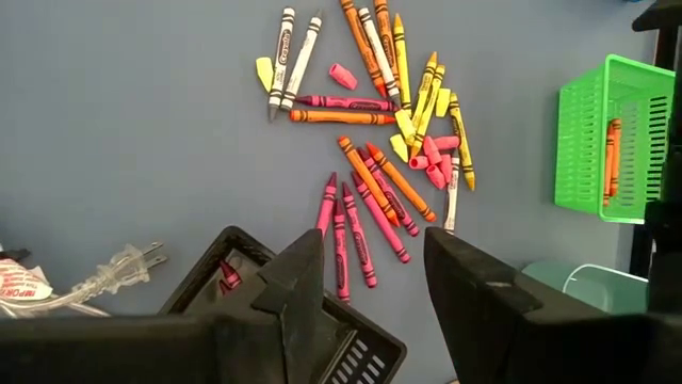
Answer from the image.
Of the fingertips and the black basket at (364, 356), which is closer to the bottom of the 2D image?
the black basket at (364, 356)
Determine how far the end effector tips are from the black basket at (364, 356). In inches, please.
approximately 7.4 in
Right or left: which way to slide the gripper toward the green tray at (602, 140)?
right
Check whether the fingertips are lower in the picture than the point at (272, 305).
no
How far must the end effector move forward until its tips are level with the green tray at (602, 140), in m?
approximately 0.211 m
